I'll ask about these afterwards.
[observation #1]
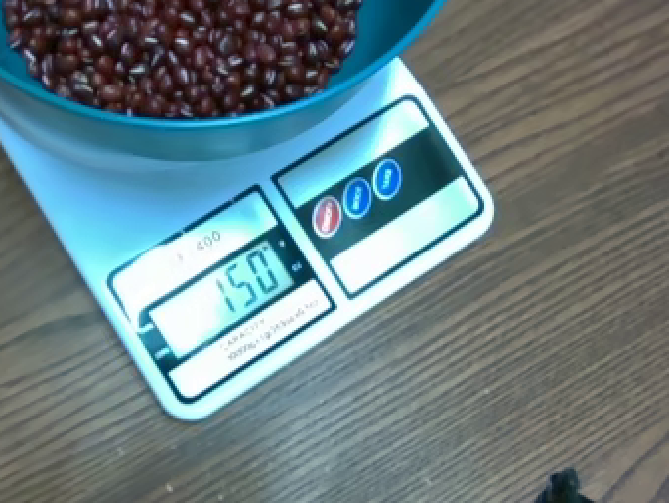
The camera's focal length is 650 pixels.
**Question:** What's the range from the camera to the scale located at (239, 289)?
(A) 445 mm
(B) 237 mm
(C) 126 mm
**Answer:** B

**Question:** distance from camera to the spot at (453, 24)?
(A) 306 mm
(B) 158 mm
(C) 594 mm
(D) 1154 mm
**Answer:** A

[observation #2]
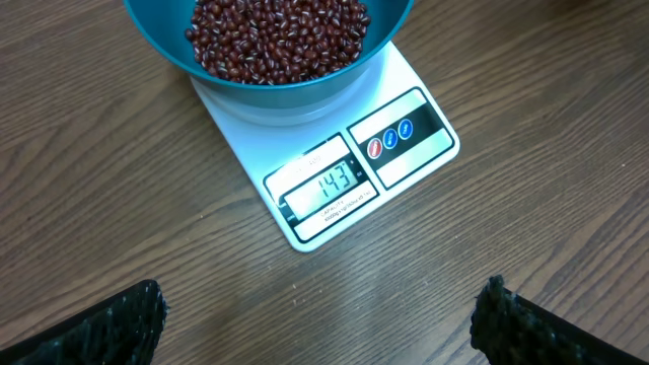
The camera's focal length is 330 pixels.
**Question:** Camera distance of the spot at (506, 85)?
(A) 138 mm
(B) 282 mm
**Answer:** B

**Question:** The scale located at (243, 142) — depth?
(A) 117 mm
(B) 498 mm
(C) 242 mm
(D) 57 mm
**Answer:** C

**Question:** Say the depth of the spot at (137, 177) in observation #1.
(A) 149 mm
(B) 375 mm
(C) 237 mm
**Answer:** C

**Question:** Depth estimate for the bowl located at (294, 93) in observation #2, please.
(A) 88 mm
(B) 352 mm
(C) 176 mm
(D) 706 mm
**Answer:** C

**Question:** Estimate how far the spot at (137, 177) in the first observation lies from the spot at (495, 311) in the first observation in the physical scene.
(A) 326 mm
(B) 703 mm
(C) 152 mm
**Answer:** C

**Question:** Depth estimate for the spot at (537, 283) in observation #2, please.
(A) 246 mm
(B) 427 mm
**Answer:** A

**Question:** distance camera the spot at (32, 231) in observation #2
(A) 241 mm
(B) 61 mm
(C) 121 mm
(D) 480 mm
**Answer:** A

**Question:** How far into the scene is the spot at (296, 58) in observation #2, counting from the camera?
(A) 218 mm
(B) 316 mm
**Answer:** A

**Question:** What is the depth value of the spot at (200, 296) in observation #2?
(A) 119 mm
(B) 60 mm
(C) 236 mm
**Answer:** C

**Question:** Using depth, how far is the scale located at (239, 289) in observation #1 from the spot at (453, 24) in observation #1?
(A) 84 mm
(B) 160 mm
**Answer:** B

